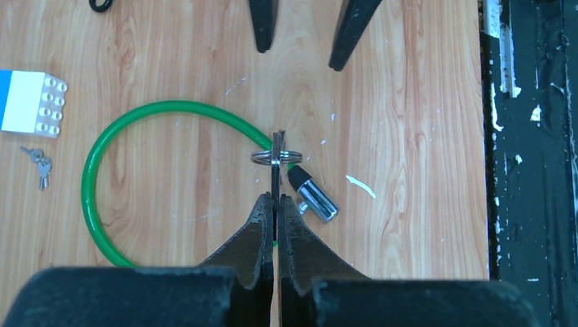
1. Estimate the true distance between the blue-and-white block seen at (24, 102) and pixel (423, 34). Answer in metres. Number only.
0.407
2. From the viewpoint of this shot, is the blue-and-white block seen at (24, 102) under 0.5 meters away? Write 1 for yes and 0 for no.
1
3. Looking at this photo, what's the depth of pixel (246, 29) in metres? Number only.
0.364
4. When you look at this picture and think about how far things are from the camera, which would you say is nearer, pixel (522, 155) or pixel (103, 19)?
pixel (522, 155)
5. How far from the camera would you say pixel (434, 50) is in metres? Number only.
0.338
